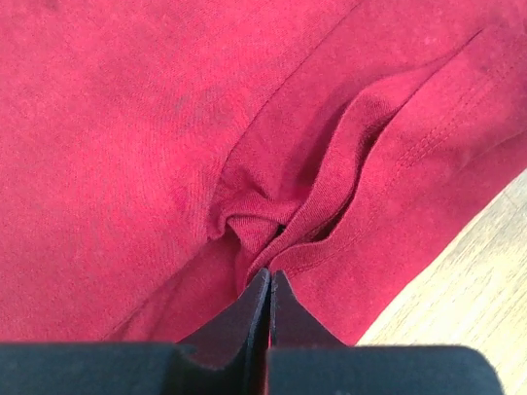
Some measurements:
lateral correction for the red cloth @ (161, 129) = left
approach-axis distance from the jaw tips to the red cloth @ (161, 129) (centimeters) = 4.9
